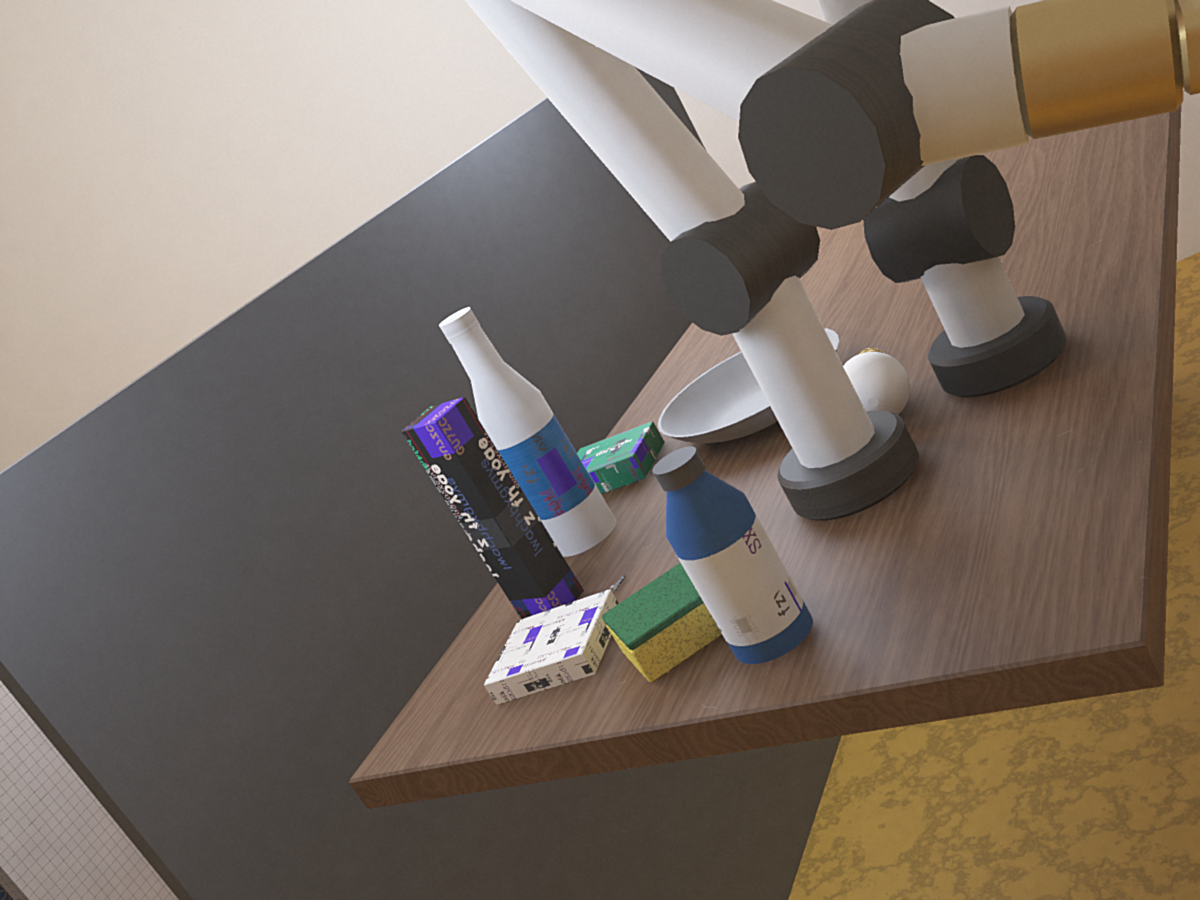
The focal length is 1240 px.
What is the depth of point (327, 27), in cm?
321.8
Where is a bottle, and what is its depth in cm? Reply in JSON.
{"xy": [531, 442], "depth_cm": 105.9}
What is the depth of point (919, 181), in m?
0.914
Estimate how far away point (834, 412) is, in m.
0.885
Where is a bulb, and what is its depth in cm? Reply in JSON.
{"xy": [879, 381], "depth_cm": 97.2}
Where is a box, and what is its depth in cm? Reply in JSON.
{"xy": [492, 508], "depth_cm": 96.4}
